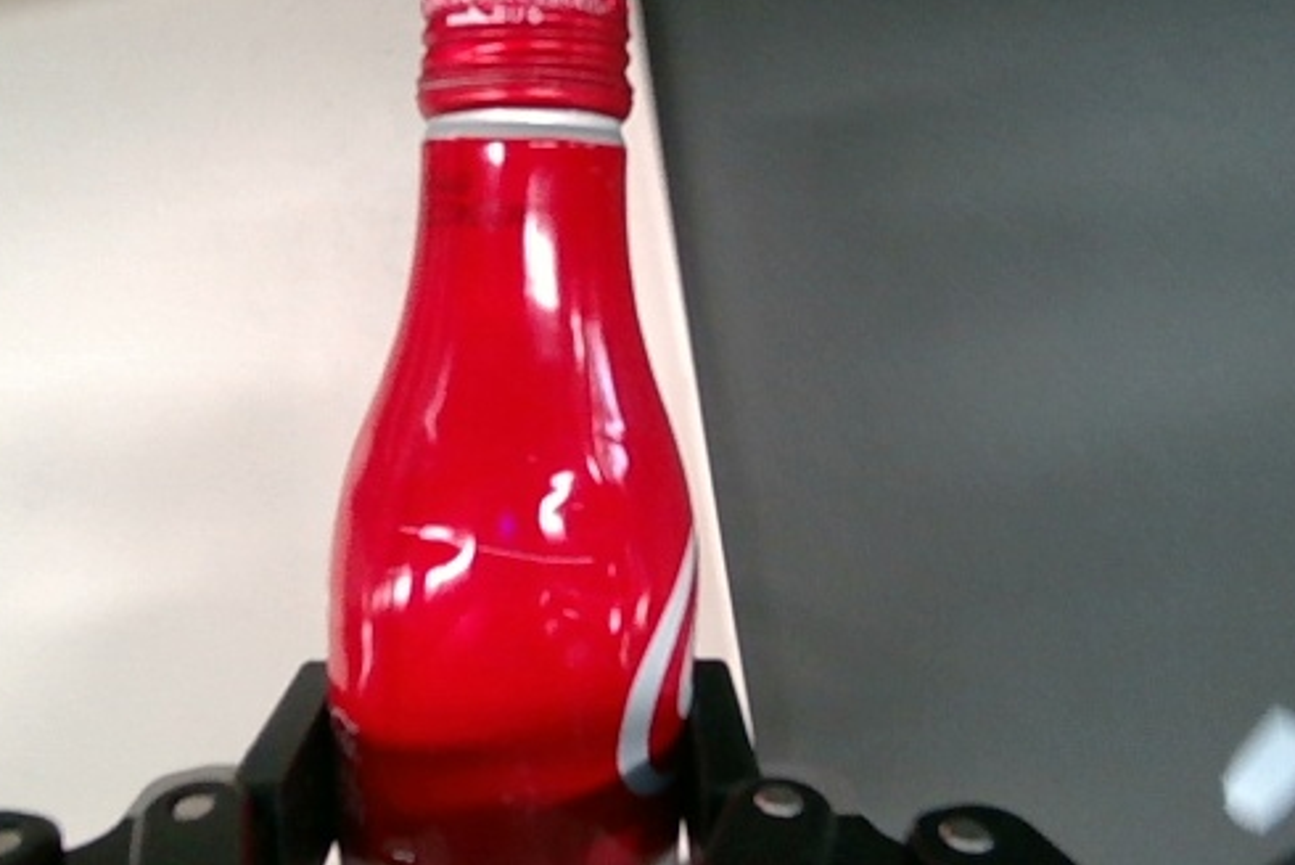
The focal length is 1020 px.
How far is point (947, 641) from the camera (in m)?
0.28
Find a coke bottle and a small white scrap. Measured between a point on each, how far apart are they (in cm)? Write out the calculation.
Coke bottle: pixel (514, 493), depth ≈ 11.9 cm
Small white scrap: pixel (1275, 765), depth ≈ 28.4 cm
Gap across the image ≈ 22.9 cm
Depth gap = 28.4 - 11.9 = 16.5 cm
Straight-line distance = √(gap across the image² + depth gap²) = √(22.9² + 16.5²) = 28.2 cm
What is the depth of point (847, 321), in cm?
27.1
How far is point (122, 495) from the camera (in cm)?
28.3
